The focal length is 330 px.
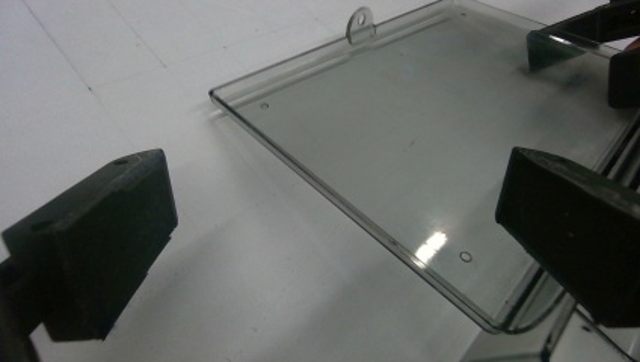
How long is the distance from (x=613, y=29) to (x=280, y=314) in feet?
0.80

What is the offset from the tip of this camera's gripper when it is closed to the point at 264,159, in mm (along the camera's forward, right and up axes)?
(23, -27, 4)

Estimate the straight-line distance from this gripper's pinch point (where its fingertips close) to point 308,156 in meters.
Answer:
0.03

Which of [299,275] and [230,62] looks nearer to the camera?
[299,275]

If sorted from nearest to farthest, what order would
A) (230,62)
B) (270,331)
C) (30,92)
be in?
(270,331)
(30,92)
(230,62)

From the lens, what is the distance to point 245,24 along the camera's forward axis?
17.2 cm

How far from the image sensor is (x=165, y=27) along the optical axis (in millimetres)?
157

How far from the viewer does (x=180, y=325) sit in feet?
0.31

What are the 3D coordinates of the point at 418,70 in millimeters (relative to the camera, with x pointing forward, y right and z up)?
(185, 56, 63)

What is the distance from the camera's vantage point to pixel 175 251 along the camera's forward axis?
10.4cm

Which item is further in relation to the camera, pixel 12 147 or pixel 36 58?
pixel 36 58

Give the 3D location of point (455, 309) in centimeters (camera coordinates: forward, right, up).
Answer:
(11.5, 4.7, -4.5)

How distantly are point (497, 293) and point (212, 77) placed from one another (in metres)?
0.15

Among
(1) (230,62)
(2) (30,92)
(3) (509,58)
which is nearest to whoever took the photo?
(2) (30,92)

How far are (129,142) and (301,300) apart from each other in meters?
0.09

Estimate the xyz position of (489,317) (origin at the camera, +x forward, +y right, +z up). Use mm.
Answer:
(97, 51, -41)

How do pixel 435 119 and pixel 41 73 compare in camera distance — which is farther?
pixel 435 119

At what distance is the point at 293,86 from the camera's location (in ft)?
0.51

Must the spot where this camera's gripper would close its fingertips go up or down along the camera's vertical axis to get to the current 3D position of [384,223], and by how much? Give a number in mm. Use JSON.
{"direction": "down", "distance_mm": 21}

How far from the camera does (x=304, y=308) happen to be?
10.4 cm

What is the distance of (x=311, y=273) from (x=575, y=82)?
0.733 ft

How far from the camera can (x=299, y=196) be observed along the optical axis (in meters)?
0.12

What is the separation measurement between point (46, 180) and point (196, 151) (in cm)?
4.8

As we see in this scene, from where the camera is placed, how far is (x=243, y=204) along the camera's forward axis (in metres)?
0.12

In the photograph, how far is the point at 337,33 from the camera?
18.5cm

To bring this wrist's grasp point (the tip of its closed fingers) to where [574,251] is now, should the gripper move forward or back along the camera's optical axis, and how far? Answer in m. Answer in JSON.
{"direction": "back", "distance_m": 0.052}
